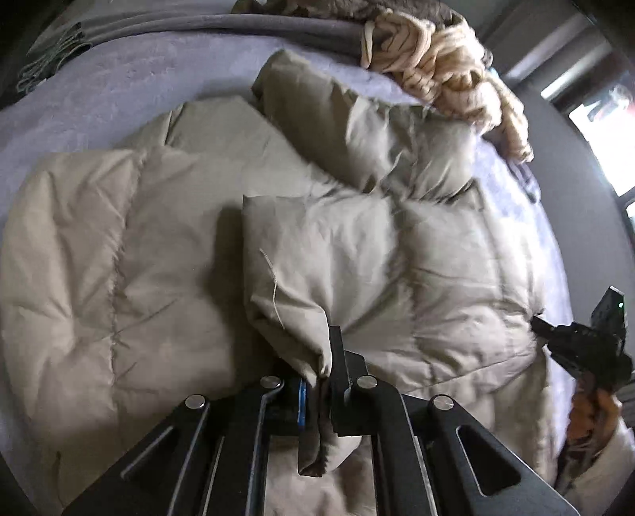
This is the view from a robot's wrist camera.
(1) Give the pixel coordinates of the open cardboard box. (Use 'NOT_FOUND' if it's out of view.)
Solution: NOT_FOUND
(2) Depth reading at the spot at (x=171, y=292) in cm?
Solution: 9 centimeters
